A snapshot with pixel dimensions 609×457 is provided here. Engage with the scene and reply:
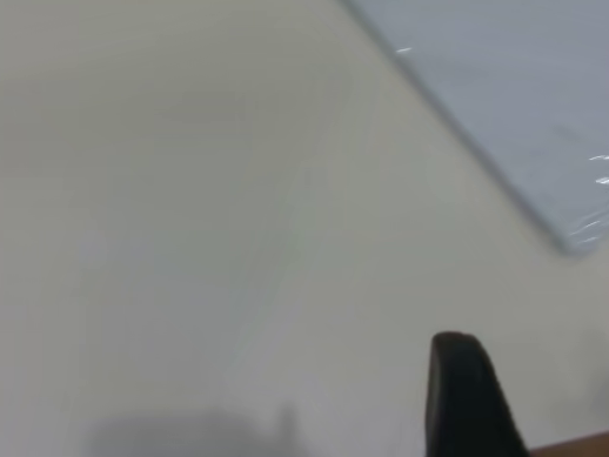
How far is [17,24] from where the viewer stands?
51.8 centimetres

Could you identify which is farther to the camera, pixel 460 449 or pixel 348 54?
pixel 348 54

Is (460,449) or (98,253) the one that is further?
(98,253)

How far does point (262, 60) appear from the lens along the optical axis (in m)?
0.526

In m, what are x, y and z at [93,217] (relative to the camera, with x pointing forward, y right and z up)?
(0.485, -0.141, 0.007)

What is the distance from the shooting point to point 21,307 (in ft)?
1.526

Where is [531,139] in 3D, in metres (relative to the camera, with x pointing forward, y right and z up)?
(0.515, 0.163, 0.064)

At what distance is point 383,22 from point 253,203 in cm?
17.1

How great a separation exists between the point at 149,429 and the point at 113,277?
0.100 m

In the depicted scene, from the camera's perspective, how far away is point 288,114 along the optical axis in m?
0.516

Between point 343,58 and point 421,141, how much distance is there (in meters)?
0.085

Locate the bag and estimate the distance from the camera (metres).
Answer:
(516,60), 0.532 metres

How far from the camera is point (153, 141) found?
0.503 meters

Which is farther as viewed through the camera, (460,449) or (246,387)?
(246,387)

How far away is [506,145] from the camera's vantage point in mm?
515

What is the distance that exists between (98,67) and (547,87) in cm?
32.4

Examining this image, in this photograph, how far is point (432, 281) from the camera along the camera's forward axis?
0.493 metres

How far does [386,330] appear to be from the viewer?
481 millimetres
